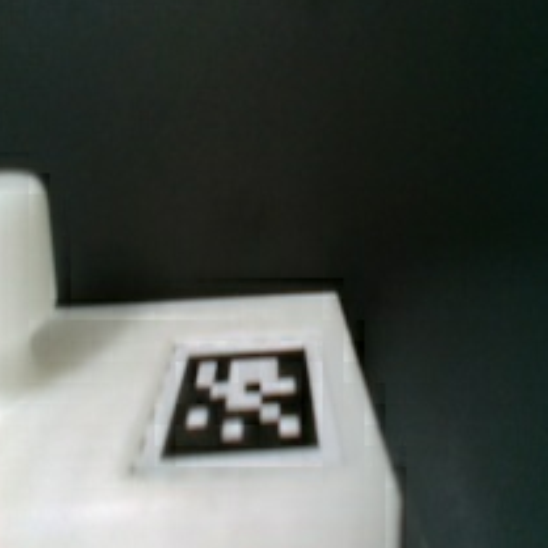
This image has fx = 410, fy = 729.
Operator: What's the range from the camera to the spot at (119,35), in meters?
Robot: around 0.082 meters
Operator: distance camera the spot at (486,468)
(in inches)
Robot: around 3.9 inches
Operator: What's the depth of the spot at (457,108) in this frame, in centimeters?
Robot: around 8.6 centimeters
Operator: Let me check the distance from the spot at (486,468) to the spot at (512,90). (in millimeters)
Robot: around 50 millimeters
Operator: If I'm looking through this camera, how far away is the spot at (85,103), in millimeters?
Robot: around 84 millimeters
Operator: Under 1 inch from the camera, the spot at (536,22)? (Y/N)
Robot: N
